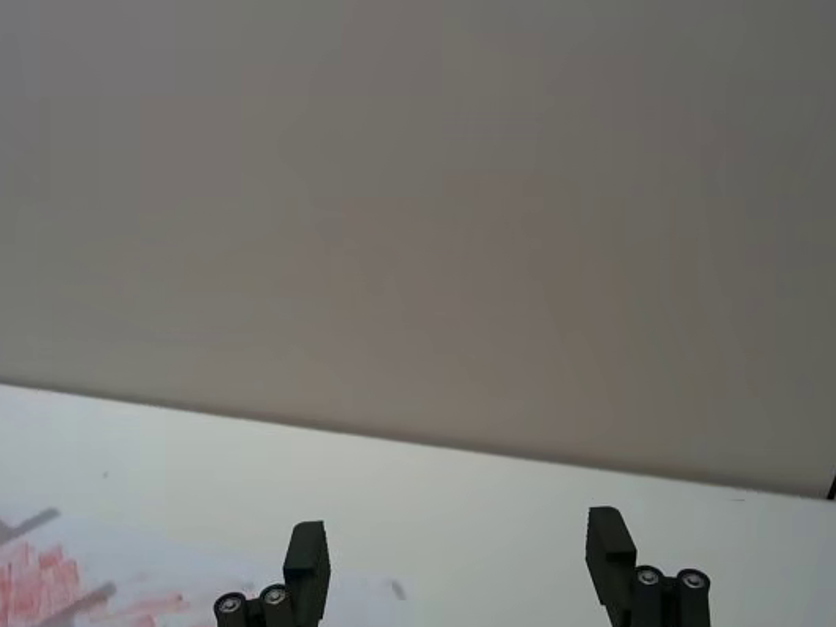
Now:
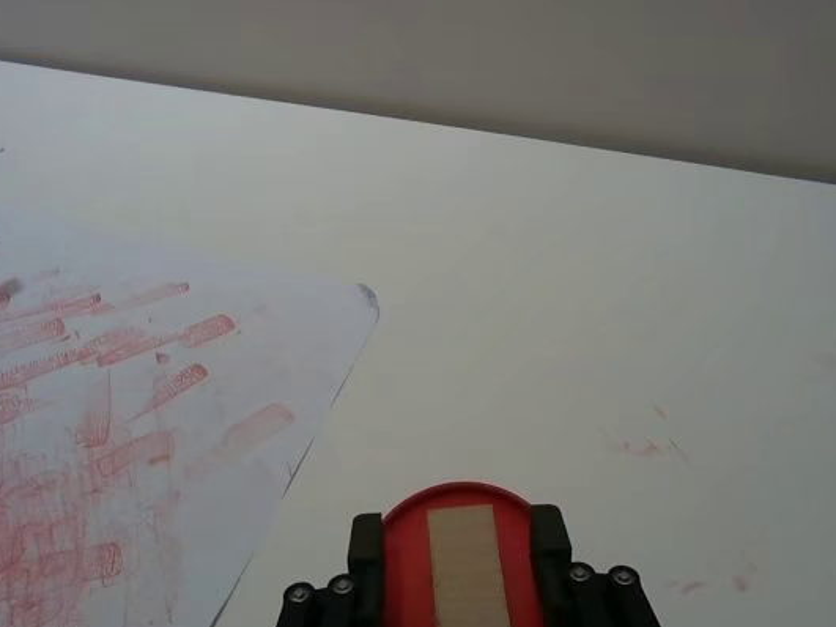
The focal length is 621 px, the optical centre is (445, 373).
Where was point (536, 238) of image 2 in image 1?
[516, 537]
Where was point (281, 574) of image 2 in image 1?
out of view
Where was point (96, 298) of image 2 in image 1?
[179, 598]
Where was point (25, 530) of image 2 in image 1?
out of view
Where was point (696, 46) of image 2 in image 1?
[612, 398]
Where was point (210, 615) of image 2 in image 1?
out of view
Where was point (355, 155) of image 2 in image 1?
[373, 473]
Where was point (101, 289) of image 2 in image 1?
[182, 590]
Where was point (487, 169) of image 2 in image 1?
[473, 482]
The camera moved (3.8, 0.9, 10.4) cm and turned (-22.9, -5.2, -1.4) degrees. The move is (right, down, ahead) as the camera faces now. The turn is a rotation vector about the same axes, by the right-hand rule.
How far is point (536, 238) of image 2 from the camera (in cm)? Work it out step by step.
Same point in image 1: (516, 537)
Lens distortion: small
With the camera's turn undone = (516, 537) rotated by (22.9, 5.2, 1.4) degrees = (571, 287)
Shift in y = 287 - 238 = 49 px
Pixels from centre = 287 - 373 = -86 px
Depth = (focal length * move down - pixels from centre * move ahead) / shift = (621 * 0.9 - (-86) * 10.4) / 49 = (558.9 - (-894.4)) / 49 = 1453.3 / 49 = 29.7 cm
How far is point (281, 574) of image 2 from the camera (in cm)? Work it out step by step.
Same point in image 1: out of view, so can't triangulate
Depth ~ 20.3 cm
